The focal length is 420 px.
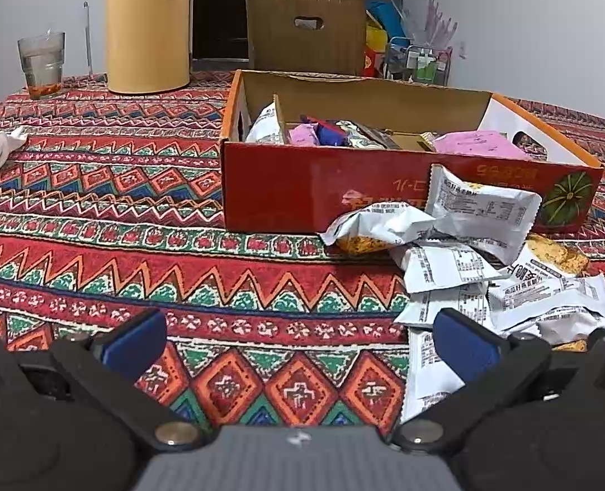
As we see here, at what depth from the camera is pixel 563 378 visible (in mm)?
82

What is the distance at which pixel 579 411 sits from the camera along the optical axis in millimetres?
58

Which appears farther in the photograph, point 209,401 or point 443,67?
point 443,67

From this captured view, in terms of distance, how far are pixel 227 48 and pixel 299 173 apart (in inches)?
187.95

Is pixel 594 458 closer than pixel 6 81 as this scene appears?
Yes

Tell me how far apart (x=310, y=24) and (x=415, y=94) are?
857mm

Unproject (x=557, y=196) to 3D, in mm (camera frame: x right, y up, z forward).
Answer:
(216, 37, 304)

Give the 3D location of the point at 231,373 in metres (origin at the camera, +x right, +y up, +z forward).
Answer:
(-0.034, -0.063, 0.196)

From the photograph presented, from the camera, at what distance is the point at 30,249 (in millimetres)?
255

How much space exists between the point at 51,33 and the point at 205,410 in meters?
0.668

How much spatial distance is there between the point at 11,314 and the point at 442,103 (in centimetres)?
49.3

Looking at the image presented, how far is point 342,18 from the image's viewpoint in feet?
3.831

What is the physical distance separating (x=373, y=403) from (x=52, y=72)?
0.676m

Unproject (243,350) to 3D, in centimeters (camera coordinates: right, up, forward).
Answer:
(-3.0, -5.4, 21.0)

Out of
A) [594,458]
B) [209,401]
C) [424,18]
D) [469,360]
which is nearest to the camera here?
[594,458]

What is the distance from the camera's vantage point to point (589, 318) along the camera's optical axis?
0.621 feet

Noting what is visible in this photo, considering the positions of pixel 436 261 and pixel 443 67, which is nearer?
pixel 436 261

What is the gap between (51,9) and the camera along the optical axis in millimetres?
2130

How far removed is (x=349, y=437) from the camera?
0.203 feet

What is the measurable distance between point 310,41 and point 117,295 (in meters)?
1.144

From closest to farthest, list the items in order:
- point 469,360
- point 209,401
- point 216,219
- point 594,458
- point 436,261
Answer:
1. point 594,458
2. point 469,360
3. point 209,401
4. point 436,261
5. point 216,219

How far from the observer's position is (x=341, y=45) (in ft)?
3.930

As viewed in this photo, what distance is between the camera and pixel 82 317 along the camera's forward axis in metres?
0.214
